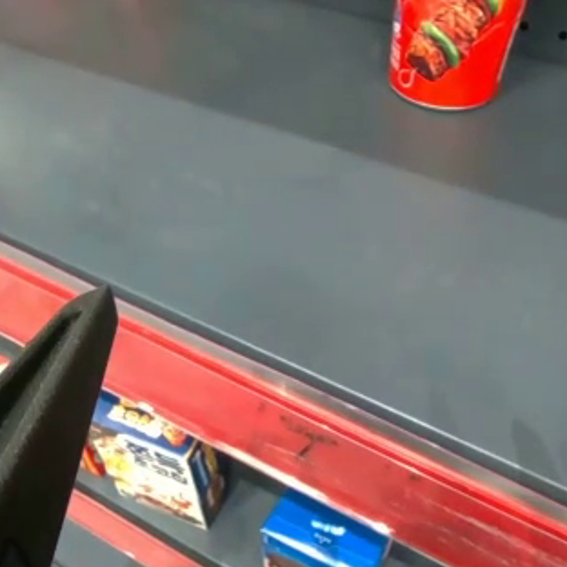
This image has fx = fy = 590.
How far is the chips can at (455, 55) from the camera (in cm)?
35.4
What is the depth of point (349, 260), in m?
0.302
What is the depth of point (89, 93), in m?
0.385
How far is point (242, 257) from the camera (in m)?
0.299
